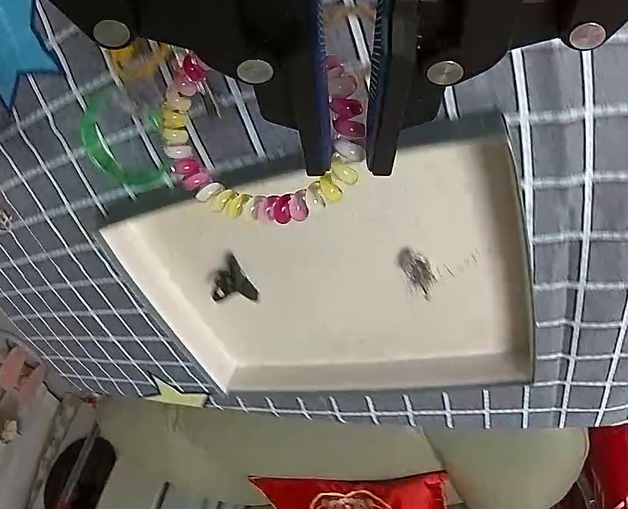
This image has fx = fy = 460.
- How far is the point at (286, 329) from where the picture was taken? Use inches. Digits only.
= 15.4
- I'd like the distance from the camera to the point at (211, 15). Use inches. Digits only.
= 2.6
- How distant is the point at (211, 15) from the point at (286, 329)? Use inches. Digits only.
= 13.4
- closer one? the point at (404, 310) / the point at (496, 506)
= point at (404, 310)
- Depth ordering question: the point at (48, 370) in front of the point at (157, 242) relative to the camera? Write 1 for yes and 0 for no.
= 0
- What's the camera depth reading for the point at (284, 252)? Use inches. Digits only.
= 12.9
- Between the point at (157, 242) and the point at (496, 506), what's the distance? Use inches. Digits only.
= 30.4
